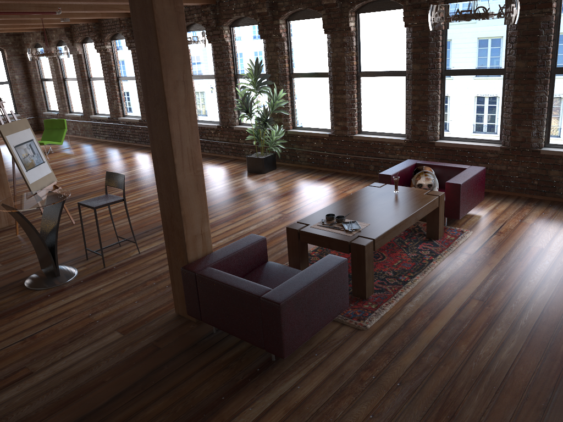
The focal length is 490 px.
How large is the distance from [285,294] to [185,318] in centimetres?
134

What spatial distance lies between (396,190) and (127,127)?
9177 mm

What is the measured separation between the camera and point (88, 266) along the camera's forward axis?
18.3 feet

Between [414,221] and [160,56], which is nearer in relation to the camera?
[160,56]

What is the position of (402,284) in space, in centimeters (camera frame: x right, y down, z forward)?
(115, 92, 462)

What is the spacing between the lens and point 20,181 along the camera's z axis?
32.3ft

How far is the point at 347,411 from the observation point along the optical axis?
10.3 feet

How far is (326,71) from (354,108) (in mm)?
889

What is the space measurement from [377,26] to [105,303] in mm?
5788

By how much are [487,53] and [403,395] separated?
17.3 feet

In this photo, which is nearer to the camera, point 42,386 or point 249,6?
point 42,386

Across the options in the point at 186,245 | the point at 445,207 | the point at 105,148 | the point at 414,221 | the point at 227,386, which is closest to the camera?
the point at 227,386

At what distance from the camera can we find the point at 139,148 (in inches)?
484

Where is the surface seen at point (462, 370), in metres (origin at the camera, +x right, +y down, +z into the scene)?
(1.28, 1.28, 3.44)

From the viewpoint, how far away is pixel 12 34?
1527 cm

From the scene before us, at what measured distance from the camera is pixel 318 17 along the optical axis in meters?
8.42

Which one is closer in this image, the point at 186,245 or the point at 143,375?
the point at 143,375

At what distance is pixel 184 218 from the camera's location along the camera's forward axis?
4018mm

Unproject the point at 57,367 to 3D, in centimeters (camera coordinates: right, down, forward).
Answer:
(-175, 140, 380)

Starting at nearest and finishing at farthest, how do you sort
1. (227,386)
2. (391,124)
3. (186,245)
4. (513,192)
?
1. (227,386)
2. (186,245)
3. (513,192)
4. (391,124)

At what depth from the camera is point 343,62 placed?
8121 millimetres

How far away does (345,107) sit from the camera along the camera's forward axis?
8.36 metres

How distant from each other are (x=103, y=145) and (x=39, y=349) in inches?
382
